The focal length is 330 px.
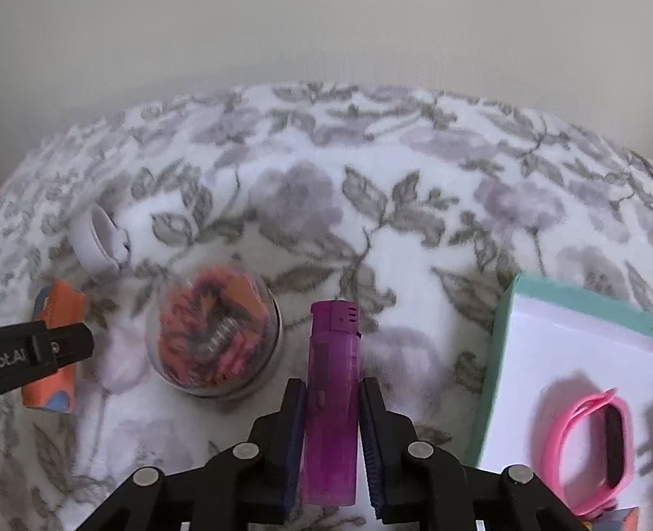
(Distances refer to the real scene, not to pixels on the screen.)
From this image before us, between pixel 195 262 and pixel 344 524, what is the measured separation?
17.4 centimetres

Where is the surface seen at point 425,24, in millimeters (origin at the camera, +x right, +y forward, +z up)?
(97, 256, 245)

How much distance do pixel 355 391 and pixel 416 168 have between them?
170 millimetres

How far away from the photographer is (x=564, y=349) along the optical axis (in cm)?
13.7

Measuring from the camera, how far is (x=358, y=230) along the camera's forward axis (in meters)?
0.199

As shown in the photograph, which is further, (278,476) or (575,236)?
(575,236)

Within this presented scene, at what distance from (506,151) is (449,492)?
0.832ft

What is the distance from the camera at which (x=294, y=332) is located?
168 mm

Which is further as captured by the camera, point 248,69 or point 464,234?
point 248,69

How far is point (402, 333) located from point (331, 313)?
0.167ft

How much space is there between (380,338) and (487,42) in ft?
1.006

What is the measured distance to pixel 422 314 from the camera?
6.43 inches

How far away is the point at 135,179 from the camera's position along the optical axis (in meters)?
0.277

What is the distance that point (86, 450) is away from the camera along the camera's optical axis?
138mm

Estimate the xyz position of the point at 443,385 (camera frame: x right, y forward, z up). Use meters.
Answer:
(0.055, 0.142, -0.056)

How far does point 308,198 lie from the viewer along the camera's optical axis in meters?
0.220

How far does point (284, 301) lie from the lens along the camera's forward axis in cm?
17.9

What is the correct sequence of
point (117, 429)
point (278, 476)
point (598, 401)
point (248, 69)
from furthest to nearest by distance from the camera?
point (248, 69) > point (117, 429) > point (598, 401) > point (278, 476)

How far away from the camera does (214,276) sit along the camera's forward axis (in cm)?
15.5

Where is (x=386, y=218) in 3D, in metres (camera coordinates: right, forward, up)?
(0.037, 0.201, 0.030)

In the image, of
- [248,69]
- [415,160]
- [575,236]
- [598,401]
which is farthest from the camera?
[248,69]

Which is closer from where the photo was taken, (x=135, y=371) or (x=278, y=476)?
(x=278, y=476)

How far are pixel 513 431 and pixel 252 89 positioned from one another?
1.298 ft
